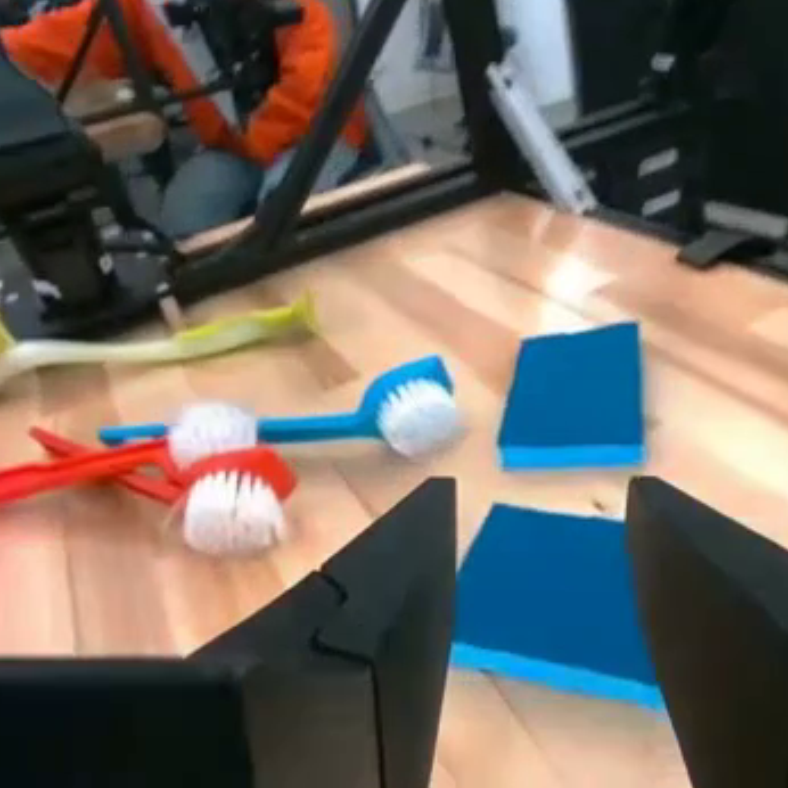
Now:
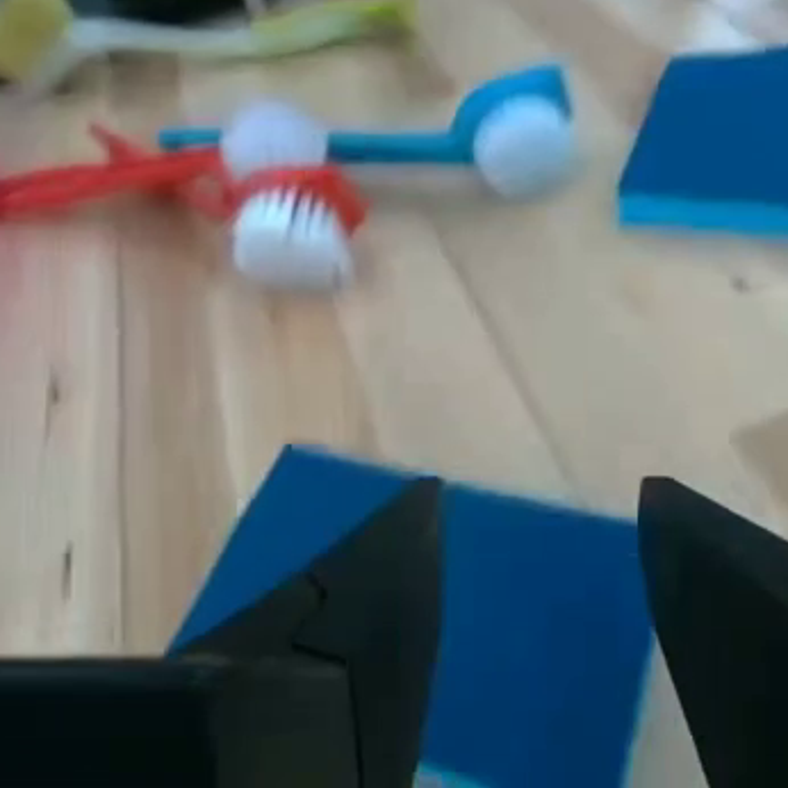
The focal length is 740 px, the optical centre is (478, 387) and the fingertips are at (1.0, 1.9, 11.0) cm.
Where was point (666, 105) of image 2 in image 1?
[524, 376]
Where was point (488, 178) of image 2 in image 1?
[393, 445]
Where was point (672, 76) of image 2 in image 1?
[525, 353]
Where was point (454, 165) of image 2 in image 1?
[364, 437]
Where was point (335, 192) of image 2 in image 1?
[270, 469]
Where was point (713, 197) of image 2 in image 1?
[569, 441]
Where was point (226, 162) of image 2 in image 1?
[173, 454]
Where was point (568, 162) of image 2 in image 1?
[456, 427]
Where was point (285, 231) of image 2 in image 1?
[232, 504]
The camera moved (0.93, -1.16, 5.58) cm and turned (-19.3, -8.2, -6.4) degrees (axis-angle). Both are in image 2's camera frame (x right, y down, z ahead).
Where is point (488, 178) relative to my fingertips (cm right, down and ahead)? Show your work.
In image 1: (393, 445)
Lens distortion: small
With the camera's turn undone = (393, 445) rotated by (19.3, 8.2, 6.4) degrees = (507, 188)
Disparity in x = 507 - 488 = 19 px
Pixels from centre = 507 - 478 = 29 px
Depth = (focal length * move right - pixels from centre * move ahead) / disparity = (740 * 0.93 - 29 * 5.58) / 19 = (688.2 - 161.82) / 19 = 526.38 / 19 = 27.7 cm
Right of the camera = (x - centre x) * depth / focal length = (488 - 478) * 27.7 / 740 = 0.4 cm
Down from the camera = (y - centre y) * depth / focal length = (178 - 387) * 27.7 / 740 = -7.8 cm
Offset = (right, down, depth) - fingertips = (0.4, -7.8, 27.7) - (1.0, 1.9, 11.0) = (-0.6, -9.7, 16.7) cm
Between the fingers? no
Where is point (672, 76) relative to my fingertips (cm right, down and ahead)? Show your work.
In image 1: (525, 353)
Lens distortion: small, but the shift is too small to rely on once the turn is undone
Depth by eye ~ 28.9 cm
Right of the camera ~ 7.7 cm
Down from the camera ~ -12.3 cm
Offset = (right, down, depth) - fingertips = (7.7, -12.3, 28.9) - (1.0, 1.9, 11.0) = (6.7, -14.2, 17.9) cm
Between the fingers? no
